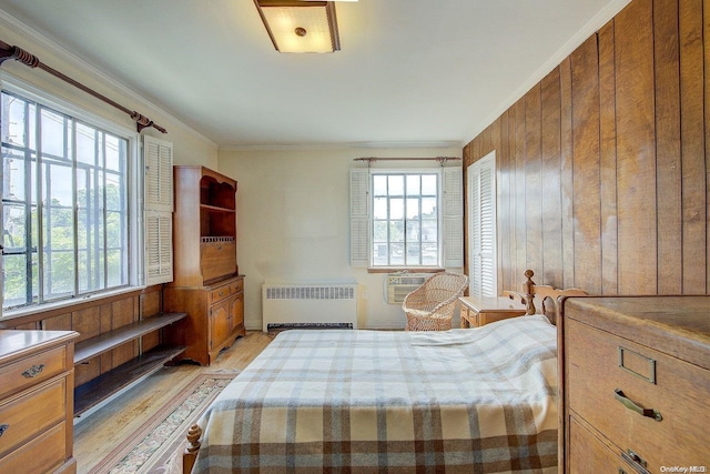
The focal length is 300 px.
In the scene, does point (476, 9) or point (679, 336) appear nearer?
point (679, 336)

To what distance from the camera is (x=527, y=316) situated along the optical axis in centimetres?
193

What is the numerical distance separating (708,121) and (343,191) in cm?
344

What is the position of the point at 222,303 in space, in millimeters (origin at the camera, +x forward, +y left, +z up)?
(3373, 1487, -746)

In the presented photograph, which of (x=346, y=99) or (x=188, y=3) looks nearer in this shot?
(x=188, y=3)

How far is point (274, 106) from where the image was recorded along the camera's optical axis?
2.94m

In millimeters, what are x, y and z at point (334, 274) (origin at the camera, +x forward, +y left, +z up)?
(4258, 291, -534)

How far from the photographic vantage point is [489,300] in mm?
2838

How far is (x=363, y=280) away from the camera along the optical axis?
4.23 metres

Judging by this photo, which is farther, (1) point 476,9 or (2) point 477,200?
(2) point 477,200

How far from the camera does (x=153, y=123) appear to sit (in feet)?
9.47

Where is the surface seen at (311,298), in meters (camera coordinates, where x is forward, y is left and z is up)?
(4.11, 0.60, -0.83)

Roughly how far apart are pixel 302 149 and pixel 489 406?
12.5ft

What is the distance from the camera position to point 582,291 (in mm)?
1831

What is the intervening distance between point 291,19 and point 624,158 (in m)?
1.94

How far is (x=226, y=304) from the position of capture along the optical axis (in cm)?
349

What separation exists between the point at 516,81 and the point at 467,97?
1.36 feet

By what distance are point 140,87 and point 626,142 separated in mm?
3496

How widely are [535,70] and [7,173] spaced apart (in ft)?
11.9

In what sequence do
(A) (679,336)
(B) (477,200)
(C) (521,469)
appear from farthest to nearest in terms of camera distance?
(B) (477,200)
(C) (521,469)
(A) (679,336)

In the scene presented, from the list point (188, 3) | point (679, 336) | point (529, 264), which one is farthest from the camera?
point (529, 264)

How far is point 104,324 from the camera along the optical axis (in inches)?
94.3

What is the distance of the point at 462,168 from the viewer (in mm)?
4148
